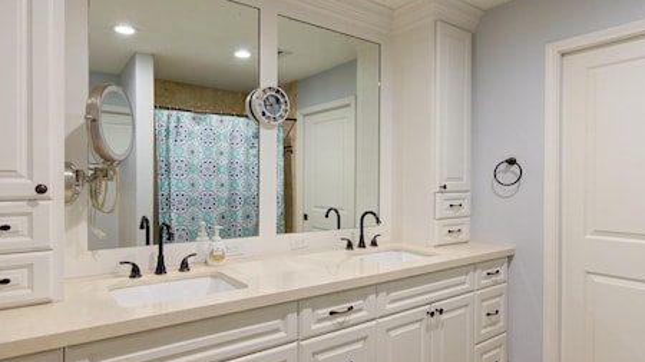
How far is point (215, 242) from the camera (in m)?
1.917
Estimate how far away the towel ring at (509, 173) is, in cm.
248.6
